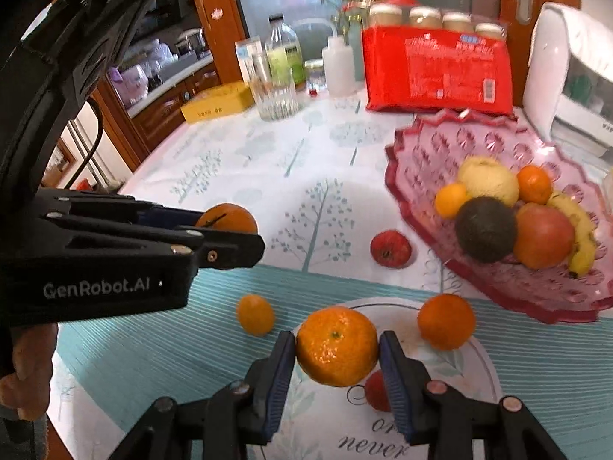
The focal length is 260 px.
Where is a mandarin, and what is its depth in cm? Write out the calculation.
Location: (336, 345)
Edges: (296, 346), (378, 346)
Size in the image = 378 − 296 = 82 px
Physical size ≈ 3.6 cm
Depth = focal length × physical size ÷ size in the image = 260 × 3.6 ÷ 82 = 11.4 cm
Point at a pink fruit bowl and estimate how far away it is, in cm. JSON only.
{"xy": [425, 155], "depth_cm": 25.3}
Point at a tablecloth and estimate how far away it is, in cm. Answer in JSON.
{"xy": [258, 167], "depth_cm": 34.2}
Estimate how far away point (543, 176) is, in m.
0.194
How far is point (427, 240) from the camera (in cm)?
16.9
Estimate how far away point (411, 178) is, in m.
0.228
